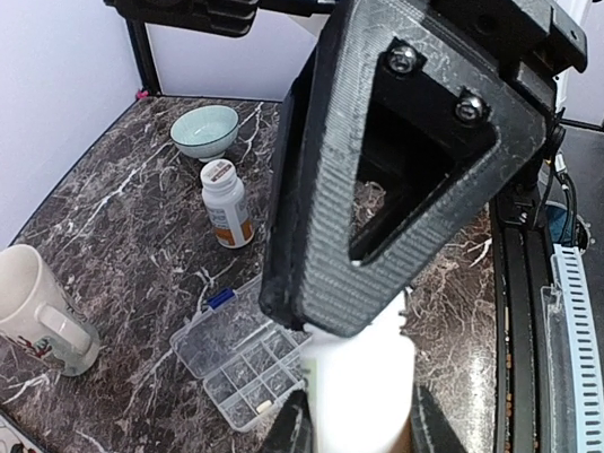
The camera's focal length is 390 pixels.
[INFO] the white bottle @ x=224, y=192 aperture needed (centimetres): 4
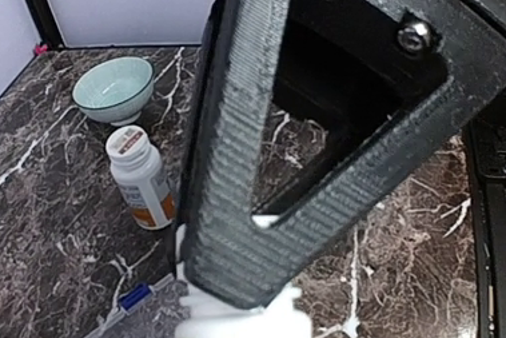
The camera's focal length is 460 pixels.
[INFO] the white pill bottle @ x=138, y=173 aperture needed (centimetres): 5
